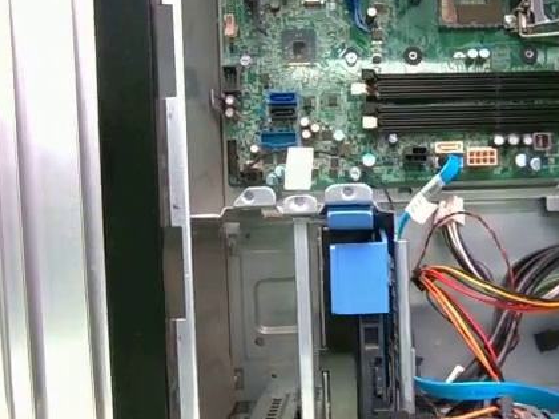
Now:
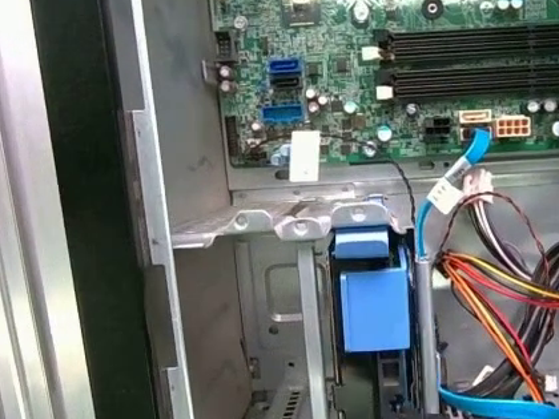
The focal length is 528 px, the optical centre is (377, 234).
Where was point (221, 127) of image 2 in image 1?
[222, 149]
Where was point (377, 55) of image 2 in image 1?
[364, 90]
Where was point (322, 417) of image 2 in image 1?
[309, 376]
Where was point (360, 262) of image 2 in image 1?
[347, 236]
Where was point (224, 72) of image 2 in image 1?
[229, 100]
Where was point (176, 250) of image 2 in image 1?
[191, 218]
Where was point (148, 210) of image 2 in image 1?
[172, 179]
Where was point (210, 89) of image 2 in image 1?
[216, 116]
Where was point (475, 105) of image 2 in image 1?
[449, 138]
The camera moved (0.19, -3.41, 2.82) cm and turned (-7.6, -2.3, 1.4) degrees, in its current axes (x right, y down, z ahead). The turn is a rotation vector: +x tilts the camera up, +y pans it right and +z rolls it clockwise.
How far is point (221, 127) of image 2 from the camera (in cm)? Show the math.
In image 1: (222, 149)
Lens distortion: small
Without the rotation = (222, 149) rotated by (7.6, 2.3, -1.4) degrees = (238, 80)
Shift in y = 80 - 127 = -47 px
Pixels from centre = 80 - 234 = -154 px
Depth = (focal length * move down - pixels from centre * move ahead) / shift = (528 * (-3.41) - (-154) * 2.82) / (-47) = (-1800.48 - (-434.28)) / (-47) = -1366.2 / (-47) = 29.1 cm
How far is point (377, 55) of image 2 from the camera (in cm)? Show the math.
In image 1: (364, 90)
Lens distortion: small
Without the rotation = (364, 90) rotated by (7.6, 2.3, -1.4) degrees = (381, 12)
Shift in y = 12 - 55 = -43 px
Pixels from centre = 12 - 234 = -222 px
Depth = (focal length * move down - pixels from centre * move ahead) / shift = (528 * (-3.41) - (-222) * 2.82) / (-43) = (-1800.48 - (-626.04)) / (-43) = -1174.44 / (-43) = 27.3 cm
